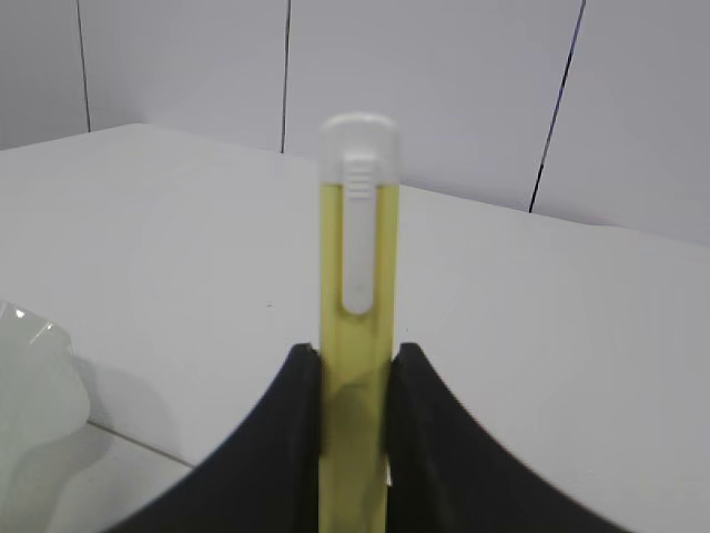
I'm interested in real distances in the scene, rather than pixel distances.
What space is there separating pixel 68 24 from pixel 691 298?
41.02 inches

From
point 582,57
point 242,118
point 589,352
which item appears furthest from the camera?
point 242,118

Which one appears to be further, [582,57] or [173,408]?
[582,57]

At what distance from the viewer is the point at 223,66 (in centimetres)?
88.5

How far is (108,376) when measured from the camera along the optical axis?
1.188ft

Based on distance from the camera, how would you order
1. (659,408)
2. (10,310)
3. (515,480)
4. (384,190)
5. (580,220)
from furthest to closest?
(580,220), (659,408), (10,310), (384,190), (515,480)

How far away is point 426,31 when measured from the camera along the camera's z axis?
2.461ft

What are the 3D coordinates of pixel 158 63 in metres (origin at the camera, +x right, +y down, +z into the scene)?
(-0.338, -0.308, 0.930)

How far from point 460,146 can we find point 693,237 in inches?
13.02

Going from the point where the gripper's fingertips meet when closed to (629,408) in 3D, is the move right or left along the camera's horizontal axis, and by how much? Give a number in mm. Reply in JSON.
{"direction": "right", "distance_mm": 195}

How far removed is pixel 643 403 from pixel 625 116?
1.426ft

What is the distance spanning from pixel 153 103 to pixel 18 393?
30.25 inches

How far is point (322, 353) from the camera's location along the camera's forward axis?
0.361 feet

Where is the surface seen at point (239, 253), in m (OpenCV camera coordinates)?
(-0.120, 0.008, 0.550)

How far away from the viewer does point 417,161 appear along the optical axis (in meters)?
0.831

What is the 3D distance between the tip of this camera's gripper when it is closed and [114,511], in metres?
0.220

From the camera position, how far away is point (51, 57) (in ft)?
3.313

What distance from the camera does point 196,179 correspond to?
74.8 cm

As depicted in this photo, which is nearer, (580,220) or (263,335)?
(263,335)

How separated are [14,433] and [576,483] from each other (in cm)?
31.0

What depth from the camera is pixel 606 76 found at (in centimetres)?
69.3

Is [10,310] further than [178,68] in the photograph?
No

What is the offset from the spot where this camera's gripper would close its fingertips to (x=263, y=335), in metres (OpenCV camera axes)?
(-0.072, 0.045, 0.302)

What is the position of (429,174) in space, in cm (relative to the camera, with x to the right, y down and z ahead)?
(11.1, -10.8, 83.2)

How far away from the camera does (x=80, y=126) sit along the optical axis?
3.455ft

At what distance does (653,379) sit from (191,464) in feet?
1.140

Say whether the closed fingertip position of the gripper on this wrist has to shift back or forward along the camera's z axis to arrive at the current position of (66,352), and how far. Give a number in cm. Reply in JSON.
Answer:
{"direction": "forward", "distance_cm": 17.7}
